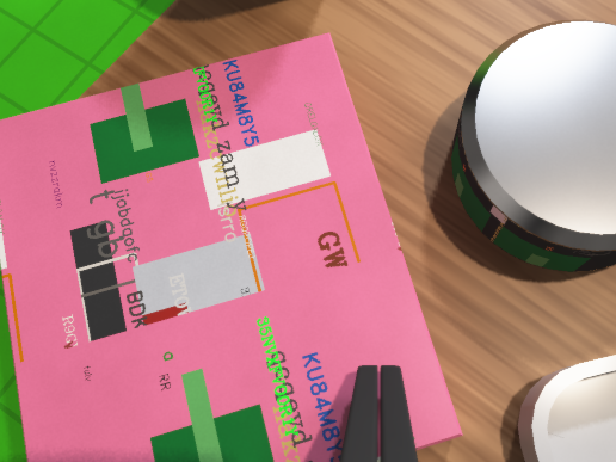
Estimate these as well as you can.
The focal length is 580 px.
Up or down in image to aim the gripper at the surface at (x=484, y=389) = down
Up or down in image to aim the gripper at the box at (x=199, y=294) = up
Up or down in image to aim the gripper at the can at (x=581, y=145) = up
